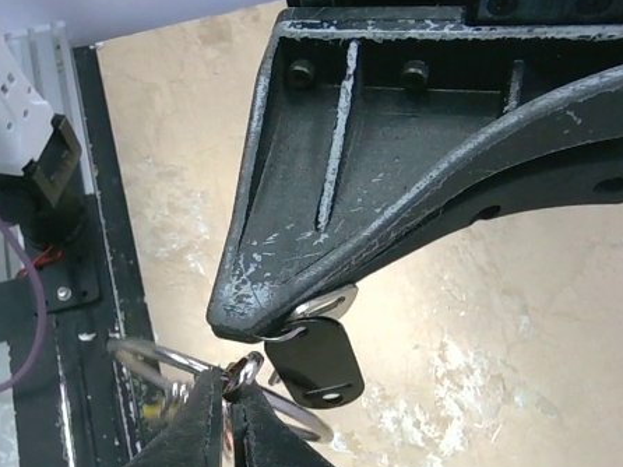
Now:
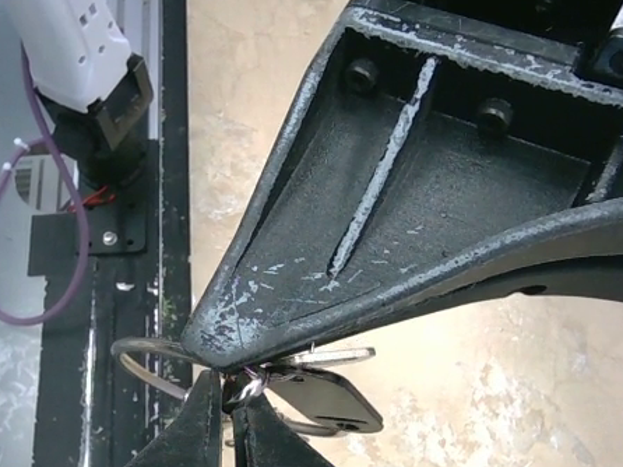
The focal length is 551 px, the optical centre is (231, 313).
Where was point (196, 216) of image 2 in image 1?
[143, 257]
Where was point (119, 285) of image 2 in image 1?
[81, 337]
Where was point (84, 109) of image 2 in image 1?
[19, 172]
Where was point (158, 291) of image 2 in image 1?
[120, 335]
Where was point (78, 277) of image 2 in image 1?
[40, 336]
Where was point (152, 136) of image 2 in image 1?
[89, 191]
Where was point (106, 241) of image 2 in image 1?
[61, 296]
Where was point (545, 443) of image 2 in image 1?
[511, 404]
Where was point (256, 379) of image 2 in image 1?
moved
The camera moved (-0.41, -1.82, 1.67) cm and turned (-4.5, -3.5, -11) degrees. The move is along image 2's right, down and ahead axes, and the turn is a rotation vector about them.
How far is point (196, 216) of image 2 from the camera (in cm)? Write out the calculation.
In image 1: (143, 257)
Lens distortion: small
With the camera's turn undone = (143, 257) rotated by (4.5, 3.5, 11) degrees = (193, 201)
Shift in y = 201 - 216 = -15 px
Pixels from centre = 201 - 313 = -112 px
Depth = (focal length × move down - pixels from centre × move ahead) / shift = (551 × (-1.82) - (-112) × 1.67) / (-15) = (-1002.82 - (-187.04)) / (-15) = -815.78 / (-15) = 54.4 cm
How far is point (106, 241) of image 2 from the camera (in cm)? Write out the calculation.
In image 1: (61, 296)
Lens distortion: small
With the camera's turn undone = (61, 296) rotated by (4.5, 3.5, 11) degrees = (106, 225)
Shift in y = 225 - 241 = -16 px
Pixels from centre = 225 - 313 = -88 px
Depth = (focal length × move down - pixels from centre × move ahead) / shift = (551 × (-1.82) - (-88) × 1.67) / (-16) = (-1002.82 - (-146.96)) / (-16) = -855.86 / (-16) = 53.5 cm
